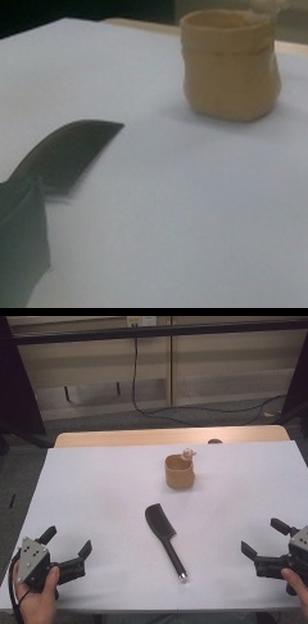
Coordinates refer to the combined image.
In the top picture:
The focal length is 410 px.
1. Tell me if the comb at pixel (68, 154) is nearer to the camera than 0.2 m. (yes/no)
no
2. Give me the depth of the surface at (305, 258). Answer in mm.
Roughly 206 mm.
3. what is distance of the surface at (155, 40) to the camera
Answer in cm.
Depth: 55.3 cm.
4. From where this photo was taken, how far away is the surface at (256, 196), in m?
Approximately 0.254 m.
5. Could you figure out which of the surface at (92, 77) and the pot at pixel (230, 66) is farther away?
The farther one is the surface at (92, 77).
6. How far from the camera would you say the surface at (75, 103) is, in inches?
It's about 16.0 in away.
